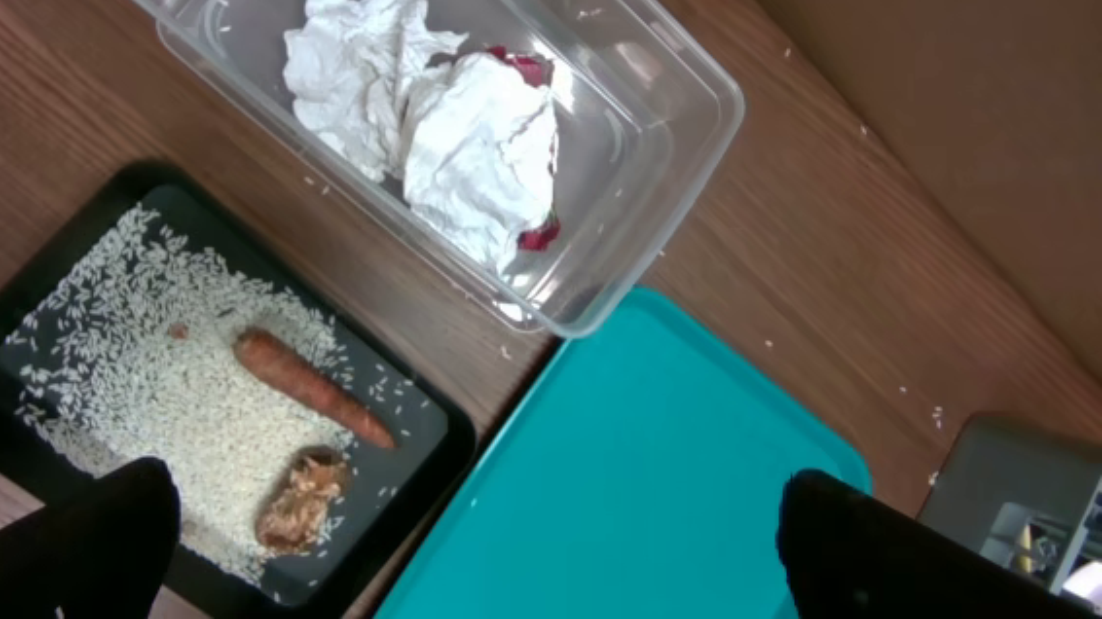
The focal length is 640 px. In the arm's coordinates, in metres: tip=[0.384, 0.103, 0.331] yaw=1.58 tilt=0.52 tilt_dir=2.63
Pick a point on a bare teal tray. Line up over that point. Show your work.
Bare teal tray: pixel (610, 518)
Going straight down, the gripper lands at: (341, 317)
Error right in the image: about 0.196 m
Error up in the image: about -0.152 m
Image right, in the arm's axes = (cos(yaw), sin(yaw)) = (cos(1.58), sin(1.58)) = (-0.009, 1.000)
Image up, in the arm's axes = (-sin(yaw), cos(yaw)) = (-1.000, -0.009)
Move = error right * image right + error up * image up = 0.196 * (-0.009, 1.000) + (-0.152) * (-1.000, -0.009) = (0.150, 0.197) m
New position = tip + move = (0.384, 0.103) + (0.150, 0.197) = (0.534, 0.300) m
Length of the move = sqrt(0.150^2 + 0.197^2) = 0.248 m
Lined up already (within 0.02 m)? 0.248 >= 0.02, so no
